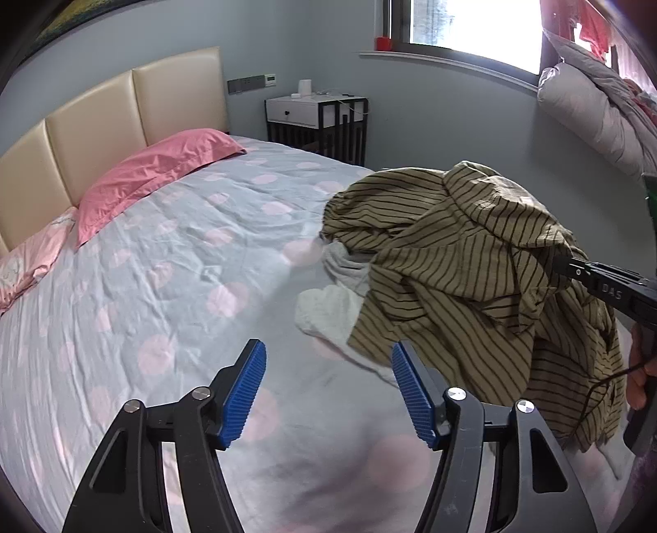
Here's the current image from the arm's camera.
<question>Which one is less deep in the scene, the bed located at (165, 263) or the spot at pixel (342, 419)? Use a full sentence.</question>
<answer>Between the bed located at (165, 263) and the spot at pixel (342, 419), the lens is nearest to the spot at pixel (342, 419).</answer>
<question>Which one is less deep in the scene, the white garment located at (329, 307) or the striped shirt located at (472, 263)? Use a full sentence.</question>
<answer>Between the white garment located at (329, 307) and the striped shirt located at (472, 263), the lens is nearest to the striped shirt.</answer>
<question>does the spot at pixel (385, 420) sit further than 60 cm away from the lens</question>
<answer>no</answer>
